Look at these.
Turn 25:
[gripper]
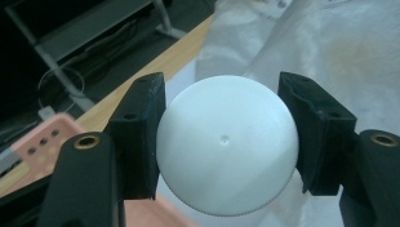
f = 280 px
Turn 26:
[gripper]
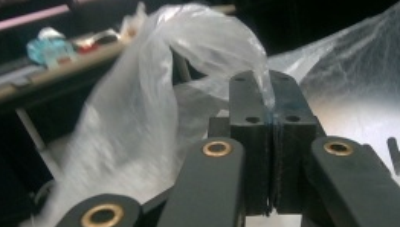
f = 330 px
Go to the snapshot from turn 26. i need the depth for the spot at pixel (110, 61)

105.2 centimeters.

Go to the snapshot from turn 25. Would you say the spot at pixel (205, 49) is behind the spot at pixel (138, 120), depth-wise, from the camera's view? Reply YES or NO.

YES.

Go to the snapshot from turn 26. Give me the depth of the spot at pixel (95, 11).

147.7 centimeters.

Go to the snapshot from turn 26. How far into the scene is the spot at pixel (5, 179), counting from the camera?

148.9 centimeters.

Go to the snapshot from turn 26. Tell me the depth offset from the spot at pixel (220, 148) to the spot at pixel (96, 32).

138.4 centimeters.

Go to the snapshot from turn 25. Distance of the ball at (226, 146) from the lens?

8.6 centimeters.

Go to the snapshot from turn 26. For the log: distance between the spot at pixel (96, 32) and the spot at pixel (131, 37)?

27.1 centimeters.

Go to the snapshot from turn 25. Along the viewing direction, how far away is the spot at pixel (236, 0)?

45.1 centimeters.

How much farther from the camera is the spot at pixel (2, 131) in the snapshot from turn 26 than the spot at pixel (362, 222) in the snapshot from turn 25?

133.7 centimeters.

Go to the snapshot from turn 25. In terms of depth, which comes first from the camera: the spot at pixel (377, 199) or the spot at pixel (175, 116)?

The spot at pixel (377, 199).

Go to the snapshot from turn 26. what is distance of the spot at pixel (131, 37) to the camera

127.4 centimeters.

